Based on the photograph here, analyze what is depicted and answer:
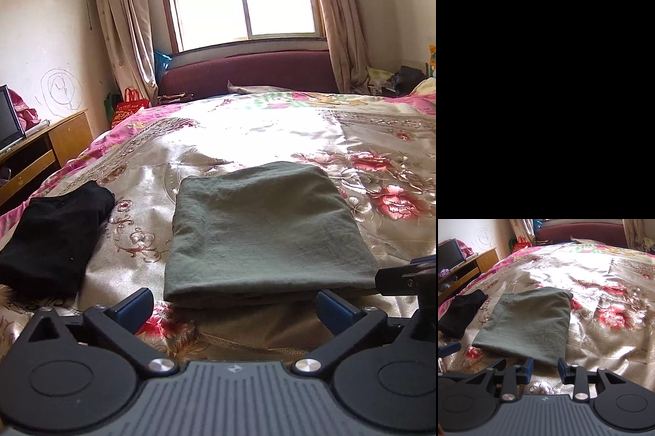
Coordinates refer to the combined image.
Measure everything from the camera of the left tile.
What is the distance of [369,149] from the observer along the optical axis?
47.6 cm

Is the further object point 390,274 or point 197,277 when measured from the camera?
point 197,277

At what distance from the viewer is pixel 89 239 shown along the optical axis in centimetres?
33.1

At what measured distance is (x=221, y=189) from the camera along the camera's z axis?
30.3 centimetres

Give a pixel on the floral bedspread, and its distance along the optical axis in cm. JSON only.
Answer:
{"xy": [400, 161], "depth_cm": 42.2}

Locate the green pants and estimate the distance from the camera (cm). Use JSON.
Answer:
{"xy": [262, 231], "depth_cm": 25.6}

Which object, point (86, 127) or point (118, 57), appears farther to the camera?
point (118, 57)

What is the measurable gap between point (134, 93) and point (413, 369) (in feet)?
8.281

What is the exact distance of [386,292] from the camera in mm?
132

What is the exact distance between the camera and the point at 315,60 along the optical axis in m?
1.751

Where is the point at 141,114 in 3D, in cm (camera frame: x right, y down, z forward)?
(-41.3, -55.8, 122.3)

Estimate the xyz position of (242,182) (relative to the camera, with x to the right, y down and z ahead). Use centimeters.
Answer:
(3.0, -4.4, 30.7)

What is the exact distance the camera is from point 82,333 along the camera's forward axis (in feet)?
0.259

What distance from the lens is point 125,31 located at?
176.8 cm

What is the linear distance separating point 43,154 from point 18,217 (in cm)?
86.2

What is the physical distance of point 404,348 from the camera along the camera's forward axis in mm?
52

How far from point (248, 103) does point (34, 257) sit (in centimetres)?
101.4

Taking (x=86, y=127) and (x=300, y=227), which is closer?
(x=300, y=227)

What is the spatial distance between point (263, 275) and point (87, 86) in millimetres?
2533
